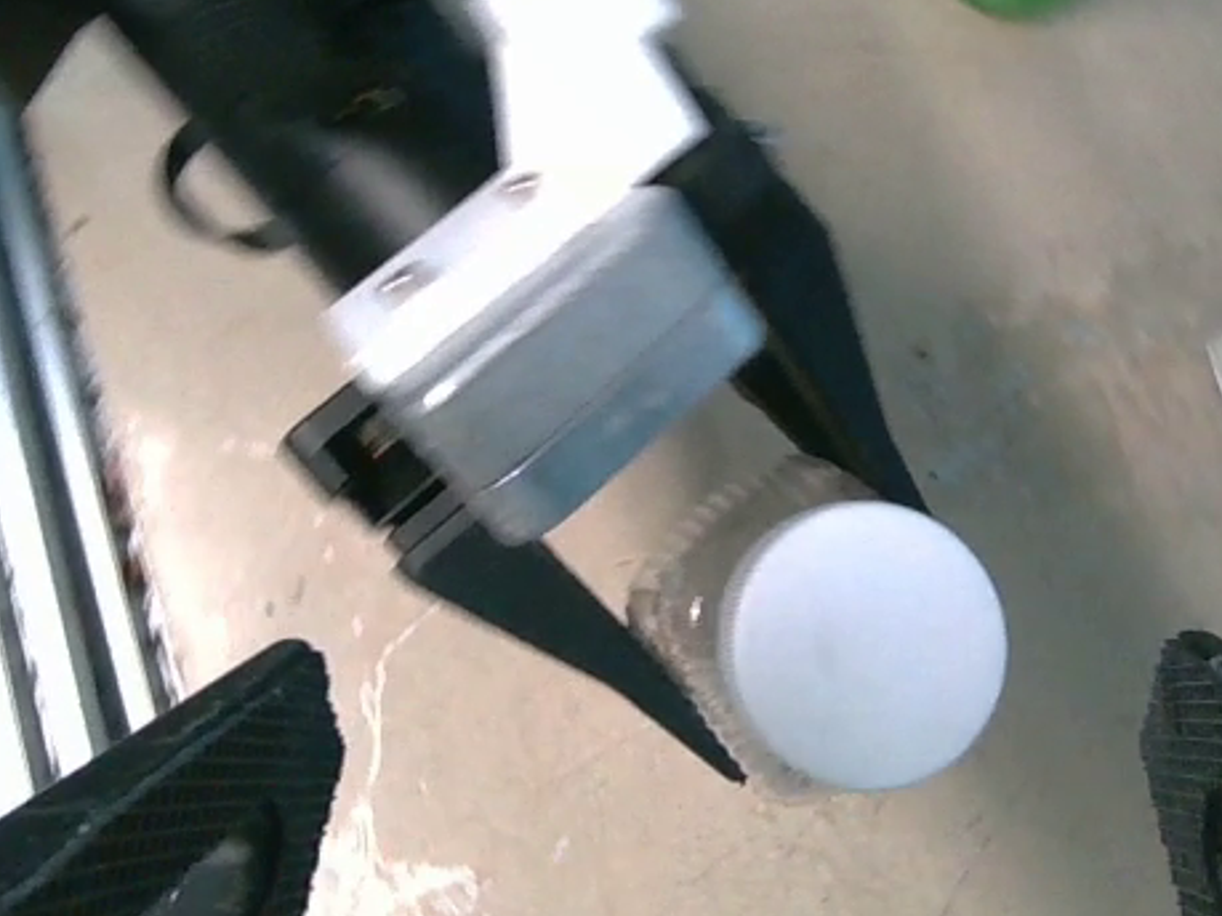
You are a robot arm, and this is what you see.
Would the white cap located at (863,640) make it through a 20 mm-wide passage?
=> No
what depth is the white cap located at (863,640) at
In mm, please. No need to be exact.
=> 141 mm
